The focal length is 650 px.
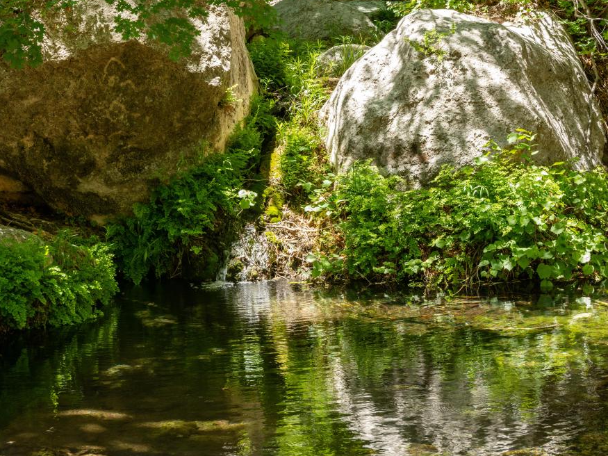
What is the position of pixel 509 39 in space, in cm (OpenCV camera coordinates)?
(299, -274, 942)

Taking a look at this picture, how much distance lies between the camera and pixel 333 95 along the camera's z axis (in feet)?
35.8

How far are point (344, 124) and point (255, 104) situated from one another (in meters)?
2.28

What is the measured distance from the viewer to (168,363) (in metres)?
5.26

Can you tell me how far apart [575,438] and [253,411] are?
6.10ft

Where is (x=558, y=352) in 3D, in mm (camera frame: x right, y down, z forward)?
(1959, 955, 5004)

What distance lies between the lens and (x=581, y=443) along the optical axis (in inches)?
130

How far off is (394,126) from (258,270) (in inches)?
113

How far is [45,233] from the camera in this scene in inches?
344

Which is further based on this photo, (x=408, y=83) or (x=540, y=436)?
(x=408, y=83)

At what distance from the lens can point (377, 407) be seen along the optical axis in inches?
160

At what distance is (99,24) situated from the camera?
9.24 m

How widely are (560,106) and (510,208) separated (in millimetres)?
3034

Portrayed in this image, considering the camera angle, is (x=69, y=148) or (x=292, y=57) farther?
(x=292, y=57)

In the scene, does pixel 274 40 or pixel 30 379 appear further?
pixel 274 40

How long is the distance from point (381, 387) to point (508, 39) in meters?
6.72

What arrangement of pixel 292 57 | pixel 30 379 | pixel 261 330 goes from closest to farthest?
1. pixel 30 379
2. pixel 261 330
3. pixel 292 57

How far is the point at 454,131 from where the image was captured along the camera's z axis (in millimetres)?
9043

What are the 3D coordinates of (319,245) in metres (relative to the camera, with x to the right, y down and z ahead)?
(0.22, 0.24, 9.30)

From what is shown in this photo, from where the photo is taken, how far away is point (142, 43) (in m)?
9.36

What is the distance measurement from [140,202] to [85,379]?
5.33 meters

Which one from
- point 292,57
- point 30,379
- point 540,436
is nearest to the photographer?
point 540,436

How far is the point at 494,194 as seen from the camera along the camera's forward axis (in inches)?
312
